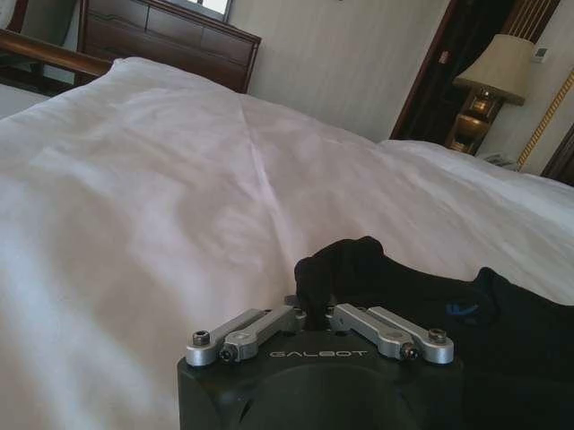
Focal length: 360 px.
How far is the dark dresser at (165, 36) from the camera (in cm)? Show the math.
Physical span ≈ 111.3 cm
Opposite edges: (84, 16), (254, 59)
Span in the image = √((254 - 84)² + (59 - 16)²) = 175 px
Depth = focal length × physical span / span in the image = 360 × 111.3 / 175 = 229.0 cm
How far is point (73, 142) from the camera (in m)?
0.35
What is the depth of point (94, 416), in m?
0.13
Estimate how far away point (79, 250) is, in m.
0.21
